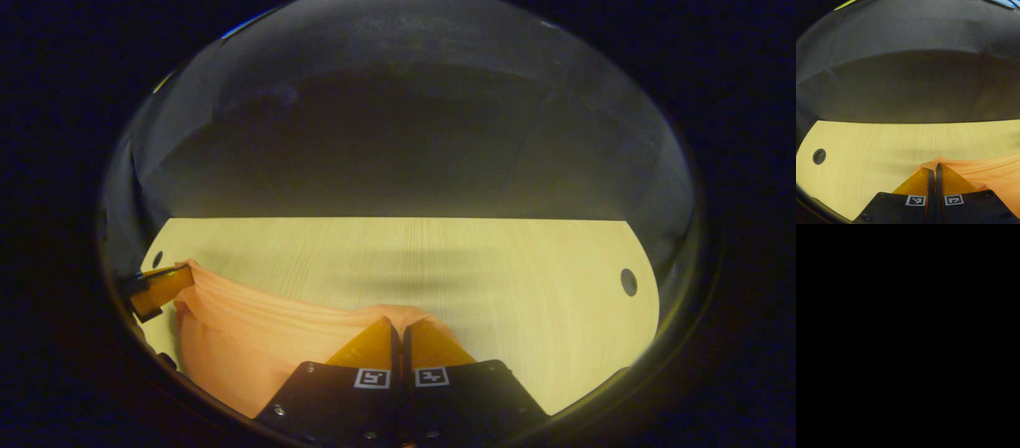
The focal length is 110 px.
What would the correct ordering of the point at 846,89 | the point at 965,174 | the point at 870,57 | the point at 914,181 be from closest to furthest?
the point at 914,181 < the point at 965,174 < the point at 870,57 < the point at 846,89

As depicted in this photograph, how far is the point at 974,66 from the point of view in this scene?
0.16 metres

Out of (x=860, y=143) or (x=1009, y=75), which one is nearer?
(x=1009, y=75)

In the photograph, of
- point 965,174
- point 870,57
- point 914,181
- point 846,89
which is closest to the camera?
point 914,181

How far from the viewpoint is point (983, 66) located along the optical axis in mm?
152

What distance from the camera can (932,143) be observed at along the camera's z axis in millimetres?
221

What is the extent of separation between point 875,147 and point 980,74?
0.907ft

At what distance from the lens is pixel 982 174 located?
13.5 centimetres

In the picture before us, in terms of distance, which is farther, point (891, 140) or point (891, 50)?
point (891, 140)

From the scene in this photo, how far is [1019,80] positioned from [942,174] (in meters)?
0.27

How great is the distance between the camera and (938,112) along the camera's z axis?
239 mm

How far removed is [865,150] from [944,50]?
273 millimetres

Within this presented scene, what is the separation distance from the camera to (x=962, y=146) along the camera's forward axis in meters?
0.20

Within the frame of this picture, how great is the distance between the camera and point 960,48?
5.68 inches

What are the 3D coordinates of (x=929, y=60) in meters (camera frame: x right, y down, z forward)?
(0.032, -0.100, 0.169)

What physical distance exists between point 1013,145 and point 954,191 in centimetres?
22.8

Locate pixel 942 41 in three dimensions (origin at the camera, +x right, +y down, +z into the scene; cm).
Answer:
(4.8, -13.3, 14.3)

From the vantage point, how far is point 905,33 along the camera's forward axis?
0.14 metres

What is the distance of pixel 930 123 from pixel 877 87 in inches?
6.09

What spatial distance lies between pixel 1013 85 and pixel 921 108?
22.6 centimetres

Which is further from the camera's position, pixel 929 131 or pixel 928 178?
pixel 929 131

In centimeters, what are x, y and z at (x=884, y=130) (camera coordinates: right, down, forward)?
(-5.9, 5.1, 26.9)

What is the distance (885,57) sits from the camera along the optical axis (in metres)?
0.18
